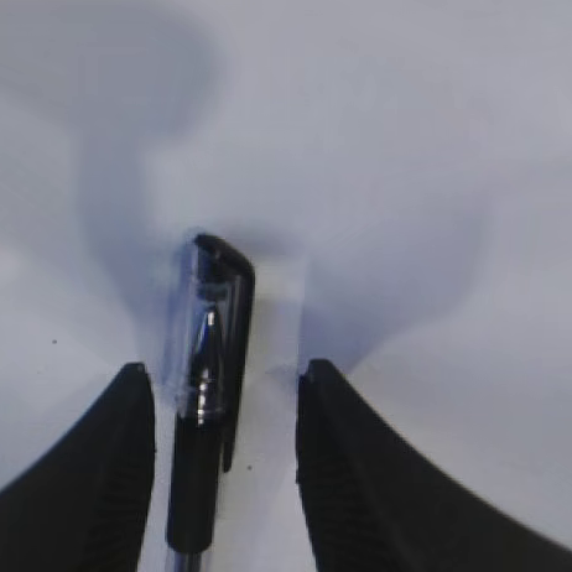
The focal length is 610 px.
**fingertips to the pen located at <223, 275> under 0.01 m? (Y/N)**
N.

